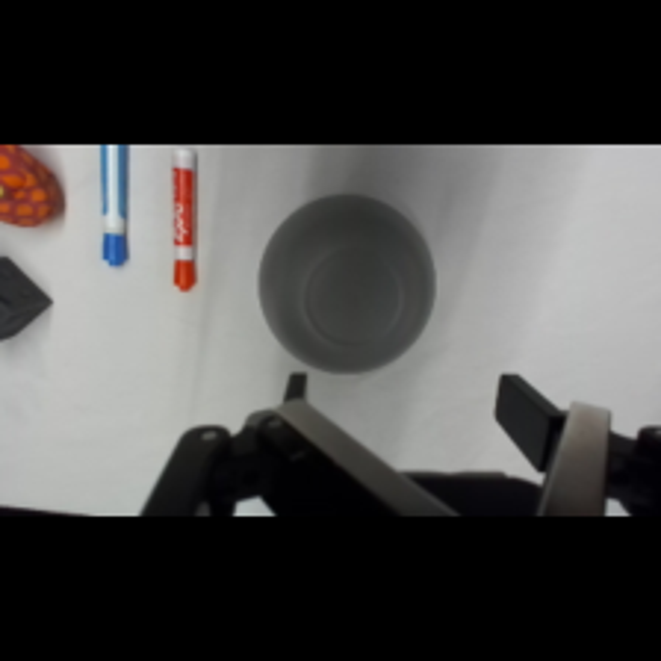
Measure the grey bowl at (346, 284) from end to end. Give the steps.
Actual span ≈ 16.1 cm
Opposite edges: (284, 346), (409, 221)
Span in pixels = √((409 − 284)² + (346 − 221)²) = 177 px
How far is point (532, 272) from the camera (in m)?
0.368
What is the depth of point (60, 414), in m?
0.373
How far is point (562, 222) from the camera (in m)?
0.356
